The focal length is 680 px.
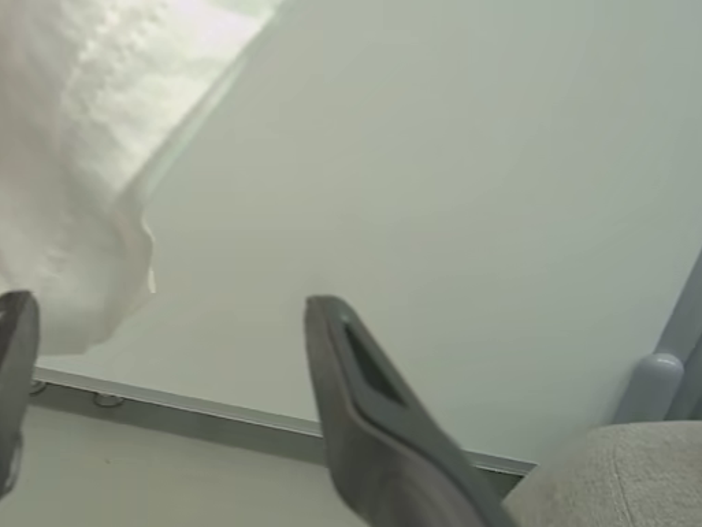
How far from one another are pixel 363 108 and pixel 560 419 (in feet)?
1.24

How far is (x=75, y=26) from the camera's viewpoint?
96 mm

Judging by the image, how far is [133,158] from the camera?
102 mm

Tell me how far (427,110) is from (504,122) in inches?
2.48

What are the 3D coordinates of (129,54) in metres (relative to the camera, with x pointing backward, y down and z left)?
(-0.099, -0.032, 0.033)

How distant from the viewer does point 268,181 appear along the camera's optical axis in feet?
2.12

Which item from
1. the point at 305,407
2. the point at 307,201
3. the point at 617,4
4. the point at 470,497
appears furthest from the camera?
the point at 305,407

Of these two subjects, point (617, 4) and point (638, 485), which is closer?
point (638, 485)

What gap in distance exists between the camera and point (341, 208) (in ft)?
2.16

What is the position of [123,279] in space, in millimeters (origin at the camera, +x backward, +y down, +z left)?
(-122, 3, 42)

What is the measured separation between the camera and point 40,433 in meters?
0.76

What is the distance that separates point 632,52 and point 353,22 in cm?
21.6

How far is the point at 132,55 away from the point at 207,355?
26.01 inches

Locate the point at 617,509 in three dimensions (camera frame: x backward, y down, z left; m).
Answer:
(-0.398, 0.127, -0.133)

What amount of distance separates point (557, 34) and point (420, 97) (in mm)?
110

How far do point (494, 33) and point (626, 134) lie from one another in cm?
13.9

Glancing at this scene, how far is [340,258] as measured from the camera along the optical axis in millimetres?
682

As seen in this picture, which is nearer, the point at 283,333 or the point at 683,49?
the point at 683,49

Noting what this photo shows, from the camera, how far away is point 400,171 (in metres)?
0.64

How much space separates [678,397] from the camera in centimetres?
74.3

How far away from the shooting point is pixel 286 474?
795 millimetres

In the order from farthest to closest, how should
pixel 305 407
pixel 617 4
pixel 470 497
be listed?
pixel 305 407
pixel 617 4
pixel 470 497
